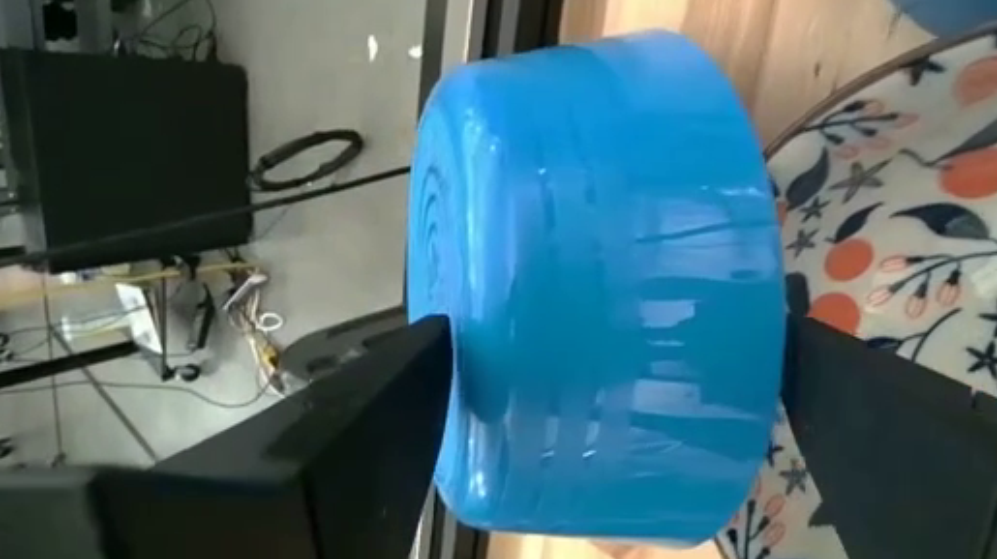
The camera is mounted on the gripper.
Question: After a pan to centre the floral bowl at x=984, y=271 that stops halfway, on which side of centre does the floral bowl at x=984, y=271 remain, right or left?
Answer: Right.

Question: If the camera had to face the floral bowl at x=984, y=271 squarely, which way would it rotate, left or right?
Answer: Right.

